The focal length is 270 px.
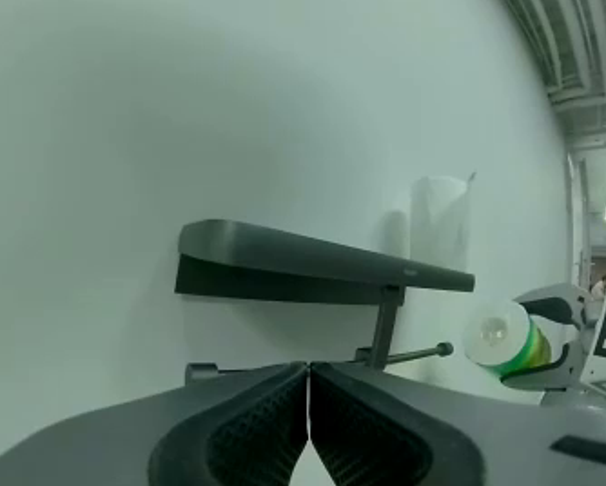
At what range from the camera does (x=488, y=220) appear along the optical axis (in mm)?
527

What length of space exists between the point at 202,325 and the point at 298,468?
0.693 feet

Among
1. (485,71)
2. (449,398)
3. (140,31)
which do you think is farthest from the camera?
(485,71)

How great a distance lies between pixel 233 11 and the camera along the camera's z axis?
8.11 inches

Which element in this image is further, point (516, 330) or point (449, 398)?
point (516, 330)

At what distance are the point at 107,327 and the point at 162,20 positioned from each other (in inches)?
9.65

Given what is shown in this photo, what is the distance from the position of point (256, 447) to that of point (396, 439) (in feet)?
0.138

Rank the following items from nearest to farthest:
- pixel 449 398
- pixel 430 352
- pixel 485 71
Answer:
pixel 449 398 → pixel 430 352 → pixel 485 71

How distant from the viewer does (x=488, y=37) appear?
0.648m

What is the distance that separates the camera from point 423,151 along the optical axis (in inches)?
14.72

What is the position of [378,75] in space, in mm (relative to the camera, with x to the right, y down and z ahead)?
(99, -221, 317)

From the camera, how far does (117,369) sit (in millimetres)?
169

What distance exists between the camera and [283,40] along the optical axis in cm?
23.8

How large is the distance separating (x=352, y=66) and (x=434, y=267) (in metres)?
0.252

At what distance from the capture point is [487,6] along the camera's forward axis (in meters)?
0.712

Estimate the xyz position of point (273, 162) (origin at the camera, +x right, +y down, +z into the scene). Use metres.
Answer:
(-0.027, -0.072, 0.236)

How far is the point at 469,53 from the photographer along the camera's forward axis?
51.4 centimetres

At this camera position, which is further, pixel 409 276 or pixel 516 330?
pixel 516 330

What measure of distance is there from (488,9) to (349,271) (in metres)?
1.265

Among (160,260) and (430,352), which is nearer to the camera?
(160,260)

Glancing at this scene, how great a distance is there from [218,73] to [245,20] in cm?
7.1

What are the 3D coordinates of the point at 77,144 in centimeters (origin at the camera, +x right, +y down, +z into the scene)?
(-15.6, -6.6, 15.0)

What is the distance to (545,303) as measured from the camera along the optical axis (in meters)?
0.277
